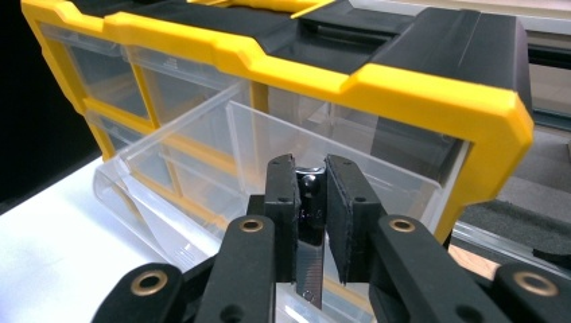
1. i need the depth for the spot at x=315, y=194
I need it in m. Just the number.
0.097
2. how far away is the spot at x=352, y=31 from the camera in this shot
I need it in m. Just the number.
0.186
3. What's the depth of the spot at x=344, y=53 in this frame? I need it in m. Just the number.
0.172
4. Which one is more distant from the lens: the spot at x=19, y=302 or the spot at x=401, y=63?
spot at x=19, y=302
5. Estimate the true distance between the spot at x=344, y=53 and the spot at x=352, y=31. I need it in m. Just the number.
0.025
6. Camera-to-spot at x=96, y=255 range? I need it in m. Just the number.
0.416
